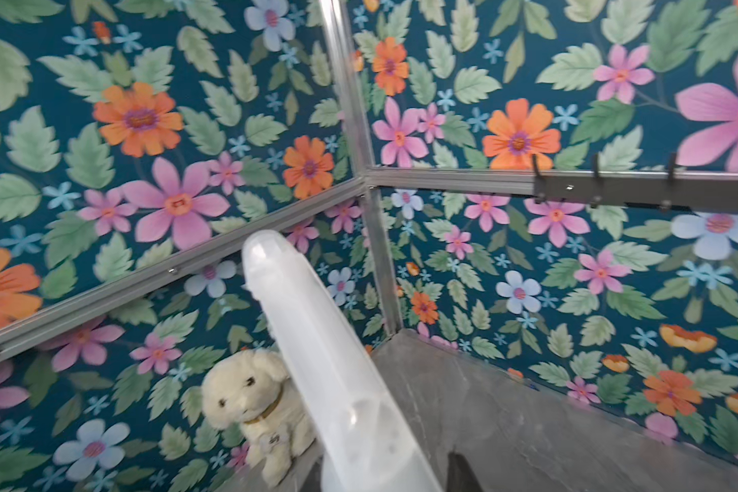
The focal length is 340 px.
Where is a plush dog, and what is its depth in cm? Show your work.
Position in the image: (249, 394)
Opposite edges: (218, 362), (303, 452)
Apparent span = √((303 − 218)² + (452 − 362)²) = 124 px
Actual span ≈ 22.3 cm
Depth = focal length × actual span / apparent span = 340 × 22.3 / 124 = 61.1 cm
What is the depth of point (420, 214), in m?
0.746
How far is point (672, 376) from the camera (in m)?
0.533
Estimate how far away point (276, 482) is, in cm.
59.6
